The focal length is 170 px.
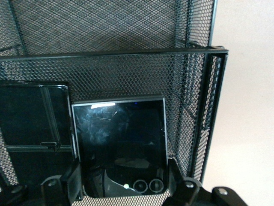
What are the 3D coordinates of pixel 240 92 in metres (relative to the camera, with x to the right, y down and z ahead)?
(0.205, -0.022, 0.327)

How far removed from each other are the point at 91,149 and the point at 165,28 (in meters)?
0.216

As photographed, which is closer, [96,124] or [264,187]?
[96,124]

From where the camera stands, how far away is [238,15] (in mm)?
267

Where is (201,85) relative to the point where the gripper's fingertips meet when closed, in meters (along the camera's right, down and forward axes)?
(0.077, -0.078, 0.010)

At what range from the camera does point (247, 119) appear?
14.01 inches

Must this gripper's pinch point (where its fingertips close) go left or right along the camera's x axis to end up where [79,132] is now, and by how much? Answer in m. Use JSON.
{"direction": "left", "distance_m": 0.037}

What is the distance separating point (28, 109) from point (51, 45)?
0.475 ft

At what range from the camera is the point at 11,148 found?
0.175 m

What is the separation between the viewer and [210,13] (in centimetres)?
14.5

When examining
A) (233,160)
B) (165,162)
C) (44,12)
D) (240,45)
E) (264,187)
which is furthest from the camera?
(264,187)

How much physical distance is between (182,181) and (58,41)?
0.853ft

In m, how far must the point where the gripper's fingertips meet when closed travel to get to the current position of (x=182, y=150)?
0.120

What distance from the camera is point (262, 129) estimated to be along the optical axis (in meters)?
0.371

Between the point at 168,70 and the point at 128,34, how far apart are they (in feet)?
0.294

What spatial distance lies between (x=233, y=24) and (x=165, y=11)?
0.118 metres

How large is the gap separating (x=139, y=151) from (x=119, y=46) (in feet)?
0.617

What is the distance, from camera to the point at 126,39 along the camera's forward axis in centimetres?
26.5

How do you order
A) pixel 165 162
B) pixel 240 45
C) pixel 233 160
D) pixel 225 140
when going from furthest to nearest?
pixel 233 160 > pixel 225 140 > pixel 240 45 > pixel 165 162

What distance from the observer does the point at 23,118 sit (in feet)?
0.526

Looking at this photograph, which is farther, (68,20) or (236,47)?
(236,47)

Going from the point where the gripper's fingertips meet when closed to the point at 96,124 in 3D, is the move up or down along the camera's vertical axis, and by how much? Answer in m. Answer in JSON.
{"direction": "up", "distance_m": 0.042}

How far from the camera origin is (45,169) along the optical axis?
0.188 meters

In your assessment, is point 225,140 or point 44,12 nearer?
point 44,12

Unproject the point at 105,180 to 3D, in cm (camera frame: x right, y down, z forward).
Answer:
(-2.8, 6.6, 14.1)

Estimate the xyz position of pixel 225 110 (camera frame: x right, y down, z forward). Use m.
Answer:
(0.182, 0.015, 0.342)

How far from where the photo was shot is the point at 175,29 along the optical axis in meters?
0.263
